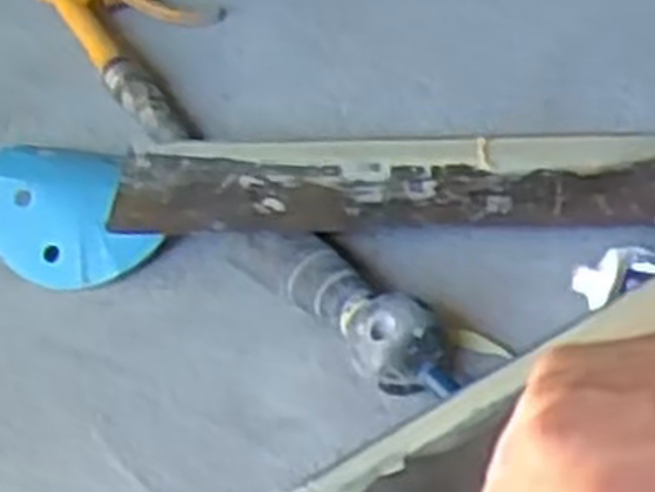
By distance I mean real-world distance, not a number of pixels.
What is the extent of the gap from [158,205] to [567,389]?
39.9 cm

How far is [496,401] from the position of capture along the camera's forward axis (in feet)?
1.840

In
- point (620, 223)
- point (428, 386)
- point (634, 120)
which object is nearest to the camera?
point (428, 386)

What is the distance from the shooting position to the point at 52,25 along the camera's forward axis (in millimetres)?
819

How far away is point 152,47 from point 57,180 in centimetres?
14.8

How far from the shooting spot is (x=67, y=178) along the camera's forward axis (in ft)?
2.285

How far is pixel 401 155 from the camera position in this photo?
692 millimetres

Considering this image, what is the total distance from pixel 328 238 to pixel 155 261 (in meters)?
0.100

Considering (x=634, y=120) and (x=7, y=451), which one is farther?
(x=634, y=120)

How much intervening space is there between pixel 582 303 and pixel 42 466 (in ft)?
0.914

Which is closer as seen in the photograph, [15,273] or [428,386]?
[428,386]

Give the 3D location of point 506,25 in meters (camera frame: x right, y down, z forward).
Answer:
(0.115, -0.142, 0.783)

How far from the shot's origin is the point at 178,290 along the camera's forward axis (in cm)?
66.5

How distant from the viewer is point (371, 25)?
31.03 inches

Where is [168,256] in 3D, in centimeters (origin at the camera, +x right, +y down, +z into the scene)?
(-8.7, 0.6, 67.3)

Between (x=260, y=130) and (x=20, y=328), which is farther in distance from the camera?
(x=260, y=130)

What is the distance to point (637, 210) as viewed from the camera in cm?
64.2

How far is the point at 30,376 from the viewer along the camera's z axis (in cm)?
63.5

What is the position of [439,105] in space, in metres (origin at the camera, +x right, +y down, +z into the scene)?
(0.067, -0.084, 0.731)

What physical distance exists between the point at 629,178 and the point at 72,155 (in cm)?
31.7

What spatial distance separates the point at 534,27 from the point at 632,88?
0.277ft

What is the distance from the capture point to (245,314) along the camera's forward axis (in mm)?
644

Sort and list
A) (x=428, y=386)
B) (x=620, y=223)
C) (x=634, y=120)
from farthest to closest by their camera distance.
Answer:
(x=634, y=120), (x=620, y=223), (x=428, y=386)
